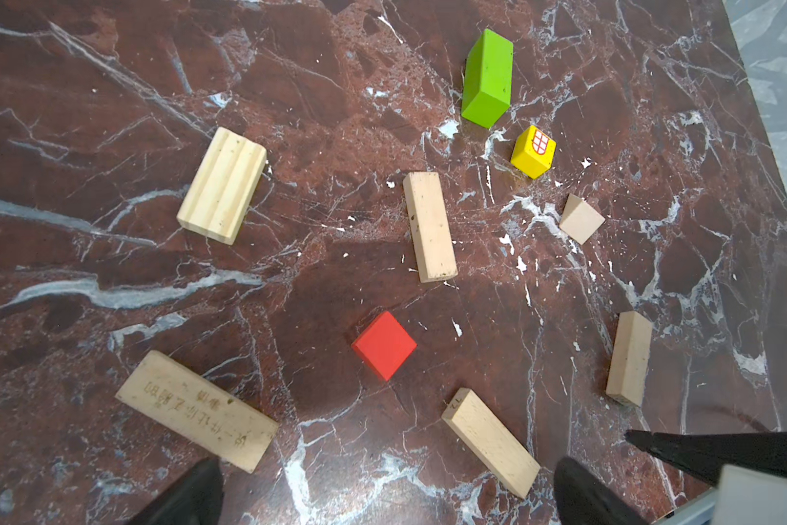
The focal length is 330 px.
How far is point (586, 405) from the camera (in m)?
0.28
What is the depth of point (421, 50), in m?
0.28
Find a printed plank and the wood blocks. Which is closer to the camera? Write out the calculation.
Printed plank: at (196, 410), depth ≈ 17.0 cm
Wood blocks: at (430, 226), depth ≈ 23.8 cm
Depths: 17.0 < 23.8
Closer: printed plank
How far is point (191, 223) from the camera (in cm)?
18.5
